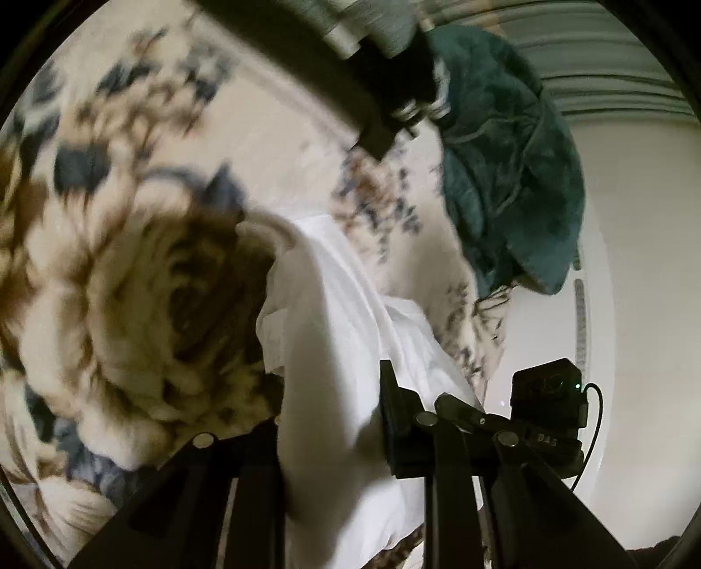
Q1. What is the distance between the camera and pixel x=454, y=154? I need it in centimetres.
A1. 46.6 centimeters

Q2. Between pixel x=380, y=154 and pixel x=290, y=483, how far is it? I need it in centimetres.
A2. 33.7 centimeters

Q3. distance from pixel x=454, y=154 to pixel x=487, y=120? I need it in centimetres.
A3. 15.3 centimeters

Q4. Looking at this photo, what's the depth of pixel x=290, y=483? I need it in centimetres.
A4. 6.6 centimeters

